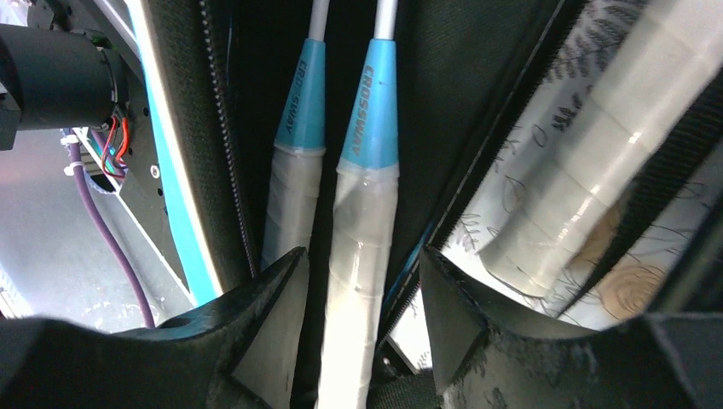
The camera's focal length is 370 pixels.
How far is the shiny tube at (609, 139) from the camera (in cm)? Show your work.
Actual span ≈ 2.6 cm
Edge pixels: (577, 117), (644, 164)
Span in pixels = √((644 - 577)² + (164 - 117)²) = 82 px
Distance = focal length · actual span / span in pixels = 370 · 2.6 / 82 = 11.7 cm
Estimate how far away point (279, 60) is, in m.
0.184
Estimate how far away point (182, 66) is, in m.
0.091
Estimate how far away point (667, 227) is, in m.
0.135
